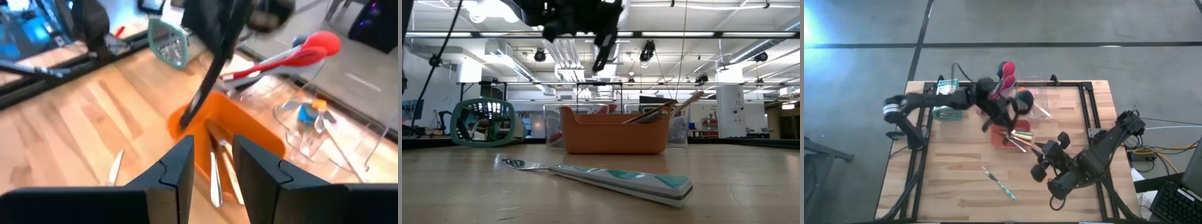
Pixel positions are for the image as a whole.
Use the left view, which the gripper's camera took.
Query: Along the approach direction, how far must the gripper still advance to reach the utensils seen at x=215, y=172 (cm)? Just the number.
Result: 19.4
